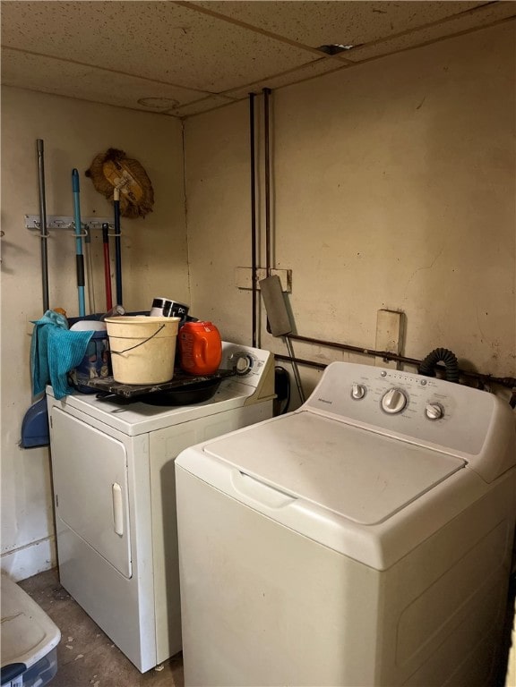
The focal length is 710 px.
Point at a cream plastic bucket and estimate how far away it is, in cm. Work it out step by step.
Pixel: (142, 348)
Endpoints: (133, 315), (151, 383)
Size in the image = √((151 - 133)² + (383 - 315)²) = 70 px
Actual size ≈ 23.0 cm
Distance from the camera = focal length × actual size / size in the image = 710 × 23.0 / 70 = 233.3 cm
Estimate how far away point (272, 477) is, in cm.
191.4
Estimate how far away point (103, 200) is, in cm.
297.1
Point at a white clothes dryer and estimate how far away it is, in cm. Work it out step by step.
Pixel: (136, 498)
Endpoints: (96, 622), (225, 343)
Size in the image = √((225 - 96)² + (622 - 343)²) = 307 px
Actual size ≈ 104.4 cm
Distance from the camera = focal length × actual size / size in the image = 710 × 104.4 / 307 = 241.4 cm
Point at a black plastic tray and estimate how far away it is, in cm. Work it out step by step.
Pixel: (155, 388)
Endpoints: (85, 385), (236, 374)
Size in the image = √((236 - 85)² + (385 - 374)²) = 151 px
Actual size ≈ 49.9 cm
Distance from the camera = focal length × actual size / size in the image = 710 × 49.9 / 151 = 234.6 cm
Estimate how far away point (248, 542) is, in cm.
188.8
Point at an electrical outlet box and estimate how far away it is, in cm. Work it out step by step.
Pixel: (389, 336)
Endpoints: (387, 367), (391, 310)
Size in the image = √((391 - 387)² + (367 - 310)²) = 57 px
Actual size ≈ 19.6 cm
Distance from the camera = focal length × actual size / size in the image = 710 × 19.6 / 57 = 244.1 cm
